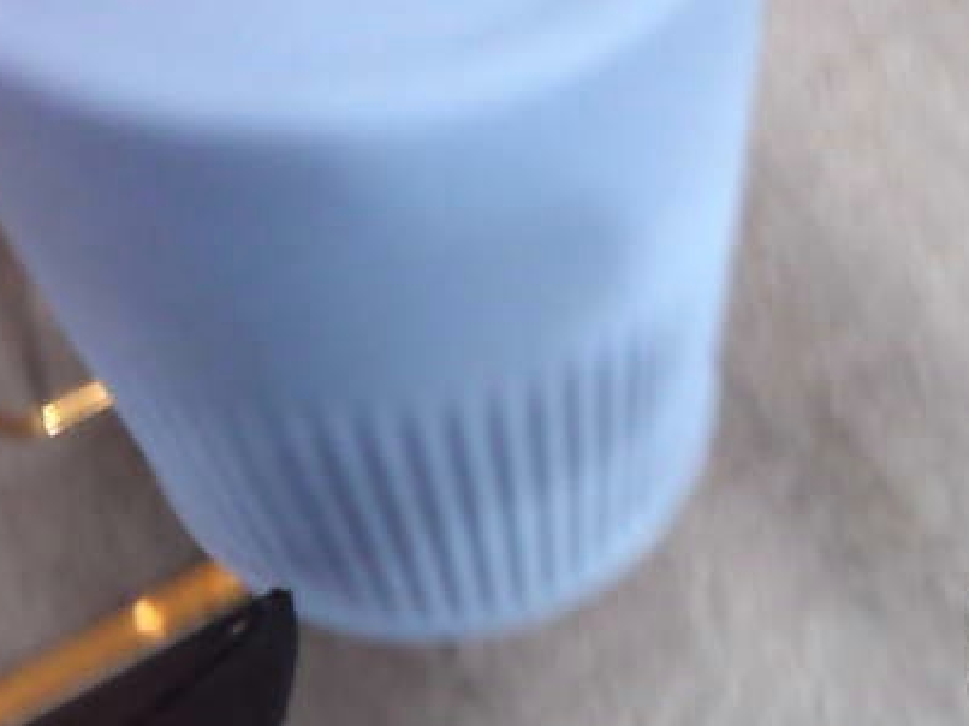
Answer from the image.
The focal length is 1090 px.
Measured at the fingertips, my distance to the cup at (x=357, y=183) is 0.063 m.
